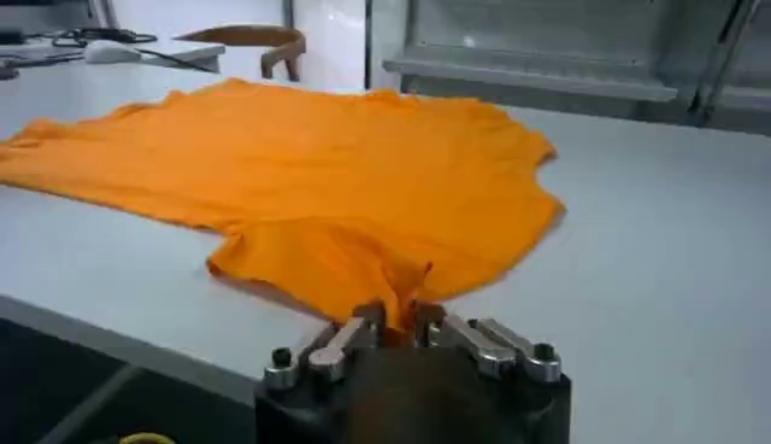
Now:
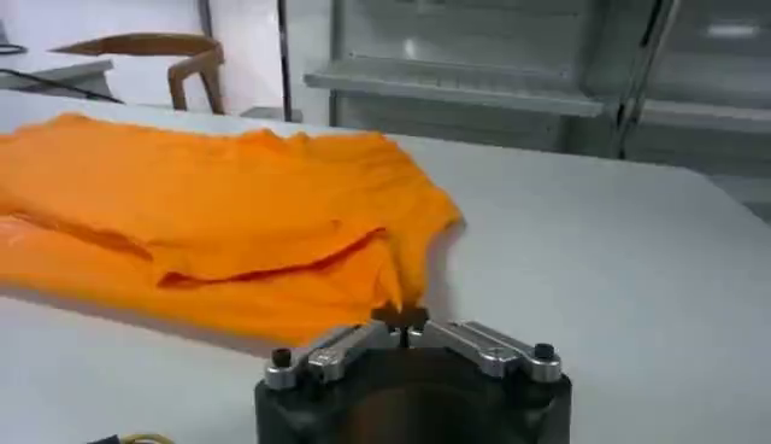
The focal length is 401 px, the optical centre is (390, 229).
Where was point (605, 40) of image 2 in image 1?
[683, 26]
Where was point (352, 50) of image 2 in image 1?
[424, 38]
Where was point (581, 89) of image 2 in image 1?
[655, 77]
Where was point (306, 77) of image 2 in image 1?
[385, 63]
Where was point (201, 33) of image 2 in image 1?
[285, 26]
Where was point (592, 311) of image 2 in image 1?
[665, 220]
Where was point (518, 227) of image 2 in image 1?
[600, 168]
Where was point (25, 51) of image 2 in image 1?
[156, 39]
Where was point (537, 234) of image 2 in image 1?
[617, 173]
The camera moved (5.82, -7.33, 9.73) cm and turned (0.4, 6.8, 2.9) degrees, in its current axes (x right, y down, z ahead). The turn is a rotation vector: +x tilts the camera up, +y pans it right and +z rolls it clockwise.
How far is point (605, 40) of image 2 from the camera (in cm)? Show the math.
In image 1: (683, 26)
Lens distortion: small
Corrected for the turn = (683, 26) rotated by (-0.4, -6.8, -2.9) degrees = (605, 32)
Disparity in y = 32 - 40 = -8 px, too small to triangulate
Estimated depth ≈ 126.4 cm
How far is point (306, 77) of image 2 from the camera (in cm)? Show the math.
In image 1: (385, 63)
Lens distortion: small
Corrected for the turn = (385, 63) rotated by (-0.4, -6.8, -2.9) degrees = (329, 66)
Disparity in x = 329 - 306 = 23 px
Pixels from centre = 329 - 390 = -61 px
Depth = (focal length * move right - pixels from centre * move ahead) / disparity = (401 * 5.82 - (-61) * 9.73) / 23 = (2333.82 - (-593.53)) / 23 = 2927.35 / 23 = 127.3 cm
